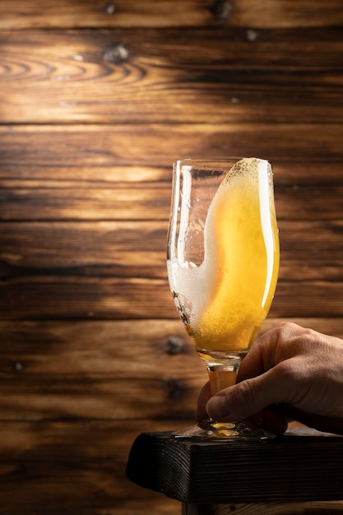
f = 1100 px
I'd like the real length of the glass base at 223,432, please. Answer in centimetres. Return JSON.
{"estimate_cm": 6.7}
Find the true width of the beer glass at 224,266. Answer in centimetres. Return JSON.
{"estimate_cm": 7.5}
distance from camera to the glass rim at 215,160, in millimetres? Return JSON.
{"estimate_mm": 735}
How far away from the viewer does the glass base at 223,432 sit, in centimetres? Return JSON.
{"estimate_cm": 71.3}
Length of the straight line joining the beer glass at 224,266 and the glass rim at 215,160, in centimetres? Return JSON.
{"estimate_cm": 7.2}
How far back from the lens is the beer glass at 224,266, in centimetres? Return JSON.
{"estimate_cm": 73.0}
